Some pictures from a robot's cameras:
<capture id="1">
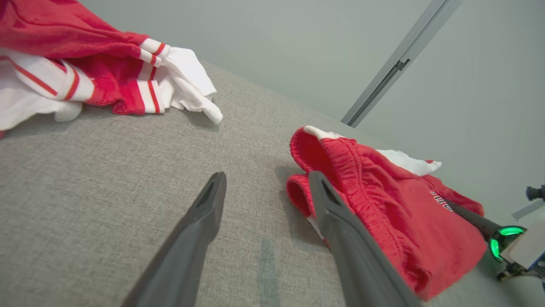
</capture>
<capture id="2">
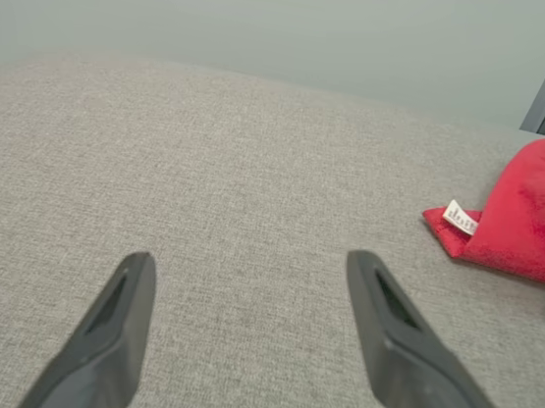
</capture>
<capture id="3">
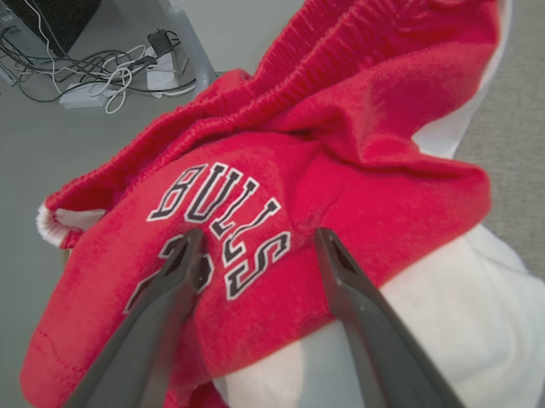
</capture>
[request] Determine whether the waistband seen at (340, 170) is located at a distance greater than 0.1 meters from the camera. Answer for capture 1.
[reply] Yes.
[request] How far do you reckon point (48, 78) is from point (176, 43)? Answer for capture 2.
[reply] 0.382 meters.
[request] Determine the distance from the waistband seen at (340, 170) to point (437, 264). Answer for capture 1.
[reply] 0.120 meters.
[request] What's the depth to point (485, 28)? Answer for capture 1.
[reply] 0.507 meters.
